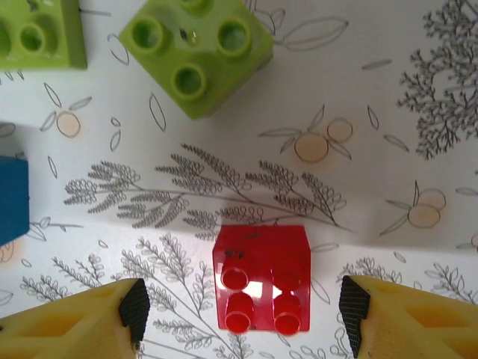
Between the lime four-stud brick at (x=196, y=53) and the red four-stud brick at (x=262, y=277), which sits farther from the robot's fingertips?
lime four-stud brick
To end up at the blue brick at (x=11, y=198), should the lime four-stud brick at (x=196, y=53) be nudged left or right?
left
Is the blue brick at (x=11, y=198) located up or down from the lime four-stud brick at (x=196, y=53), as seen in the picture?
down
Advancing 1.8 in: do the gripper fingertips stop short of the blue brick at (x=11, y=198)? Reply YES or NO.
NO
